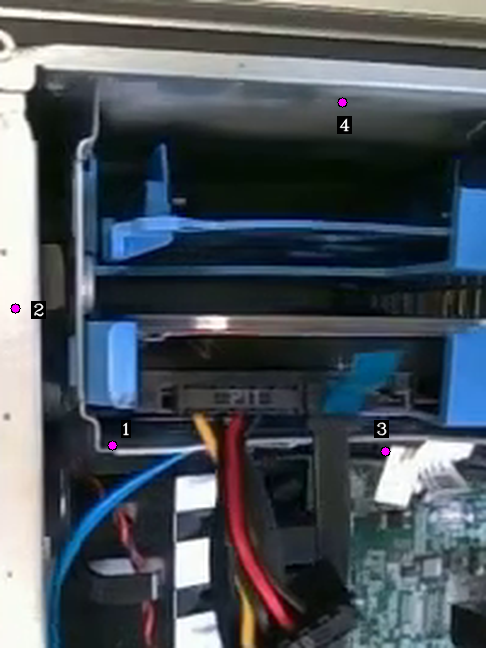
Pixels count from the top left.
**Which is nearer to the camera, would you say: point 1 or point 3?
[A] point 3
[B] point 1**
[B]

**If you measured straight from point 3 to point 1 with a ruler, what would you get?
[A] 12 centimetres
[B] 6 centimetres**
[A]

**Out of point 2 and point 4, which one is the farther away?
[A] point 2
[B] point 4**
[B]

